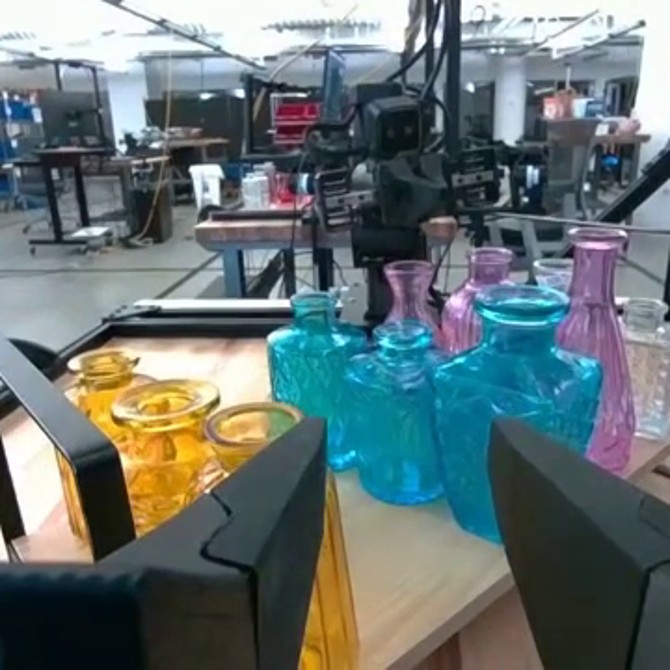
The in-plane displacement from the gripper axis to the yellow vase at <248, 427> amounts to 52 mm to the left and 50 mm down.
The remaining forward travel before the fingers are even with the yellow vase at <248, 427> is 99 mm.
